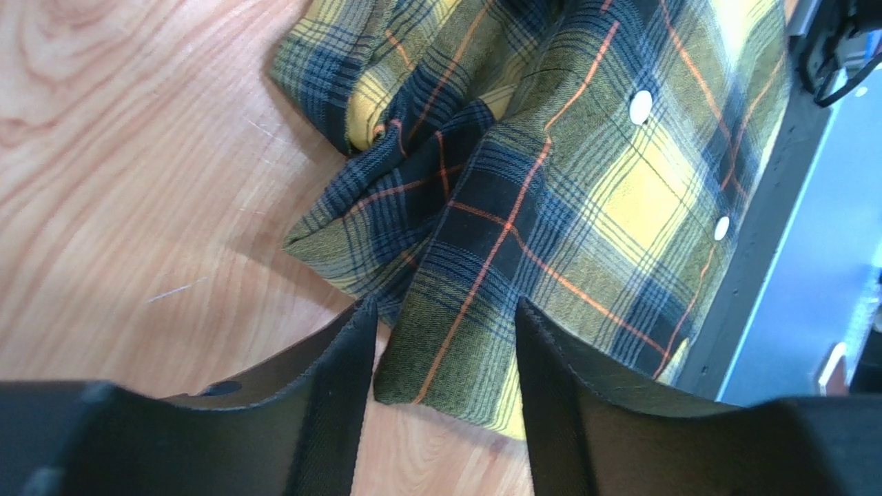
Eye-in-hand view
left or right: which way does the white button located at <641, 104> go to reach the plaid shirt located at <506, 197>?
left

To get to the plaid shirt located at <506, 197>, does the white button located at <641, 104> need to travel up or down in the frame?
down

